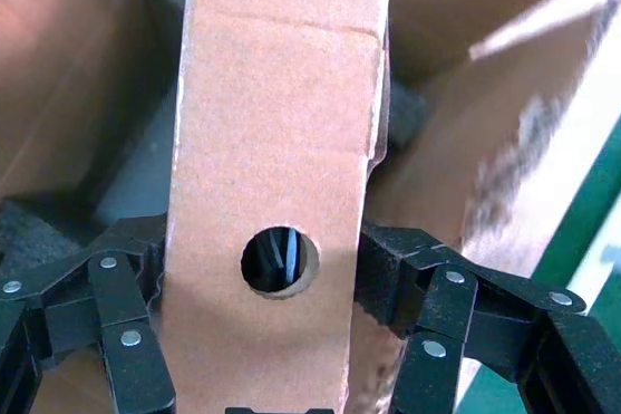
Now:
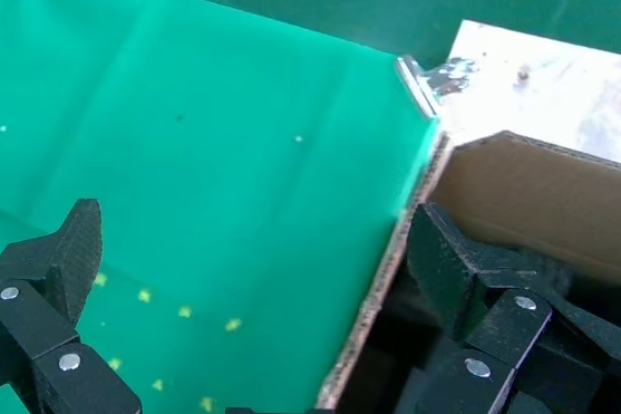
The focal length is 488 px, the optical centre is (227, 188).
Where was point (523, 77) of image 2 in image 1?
out of view
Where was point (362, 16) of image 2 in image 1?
out of view
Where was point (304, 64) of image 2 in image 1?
out of view
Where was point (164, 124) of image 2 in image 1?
out of view
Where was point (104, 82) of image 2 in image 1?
out of view
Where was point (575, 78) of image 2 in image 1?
out of view
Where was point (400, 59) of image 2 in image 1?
out of view
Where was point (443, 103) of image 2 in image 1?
out of view
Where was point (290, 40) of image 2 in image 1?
out of view
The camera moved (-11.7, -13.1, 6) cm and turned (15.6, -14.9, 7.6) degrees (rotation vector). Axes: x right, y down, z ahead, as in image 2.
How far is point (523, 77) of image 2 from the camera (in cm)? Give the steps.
In image 1: out of view, so can't triangulate
Depth by eye ~ 45.8 cm
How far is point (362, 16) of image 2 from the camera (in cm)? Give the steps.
In image 1: out of view, so can't triangulate
Depth by eye ~ 52.5 cm
